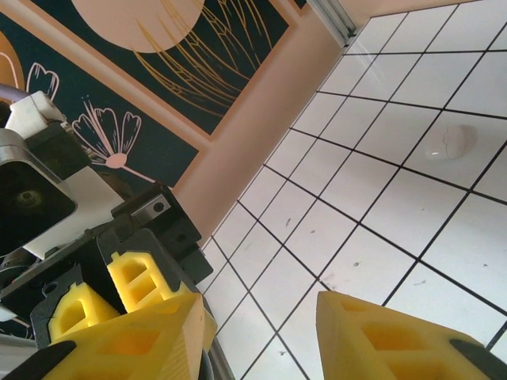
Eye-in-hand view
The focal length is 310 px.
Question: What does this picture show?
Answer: A gripper with yellow fingers is held near a white tiled surface with dark grid lines, beside a wall with dark green, floral-patterned panels.

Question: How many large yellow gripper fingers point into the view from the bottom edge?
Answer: Two

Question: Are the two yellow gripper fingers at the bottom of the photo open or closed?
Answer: Open, with a gap between them

Question: Distance of the small pale blob at pixel column 447, row 142 from the lens (metres)?
Answer: ~0.41 m

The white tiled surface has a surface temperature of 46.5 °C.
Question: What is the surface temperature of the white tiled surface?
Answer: The white tiled surface has a temperature of 46.5 °C.

